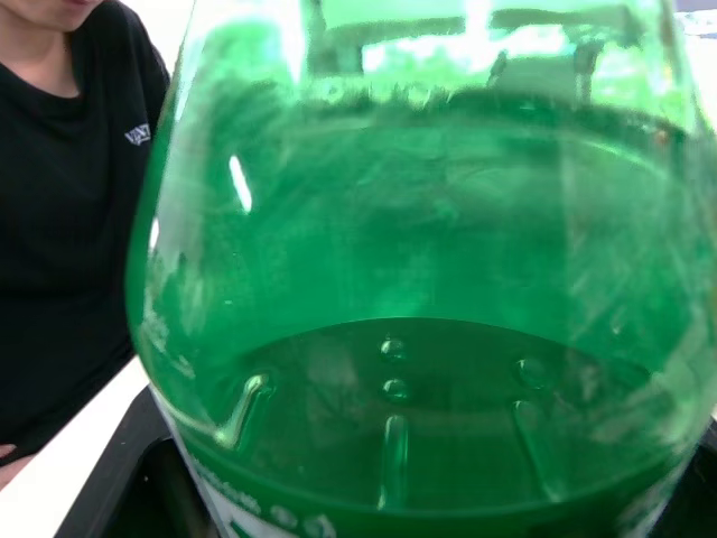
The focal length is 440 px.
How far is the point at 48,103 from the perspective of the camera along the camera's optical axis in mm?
556

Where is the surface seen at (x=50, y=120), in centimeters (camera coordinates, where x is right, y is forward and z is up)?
(-39.7, 56.0, 19.4)

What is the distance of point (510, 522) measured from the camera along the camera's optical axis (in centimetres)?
6.8

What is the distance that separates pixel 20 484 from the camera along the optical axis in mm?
246

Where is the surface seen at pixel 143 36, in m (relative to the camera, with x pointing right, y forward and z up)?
(-0.337, 0.681, 0.368)

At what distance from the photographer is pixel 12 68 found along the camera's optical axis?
53.0 centimetres

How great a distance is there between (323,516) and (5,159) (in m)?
0.644

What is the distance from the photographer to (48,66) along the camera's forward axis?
55.8 centimetres

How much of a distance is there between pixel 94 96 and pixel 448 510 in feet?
2.352

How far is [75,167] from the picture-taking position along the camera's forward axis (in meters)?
0.584

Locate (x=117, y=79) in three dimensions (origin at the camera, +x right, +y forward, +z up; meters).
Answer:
(-0.350, 0.630, 0.279)

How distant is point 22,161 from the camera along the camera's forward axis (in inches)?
21.22

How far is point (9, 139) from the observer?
53.2 centimetres

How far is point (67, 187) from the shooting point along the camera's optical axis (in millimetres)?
576
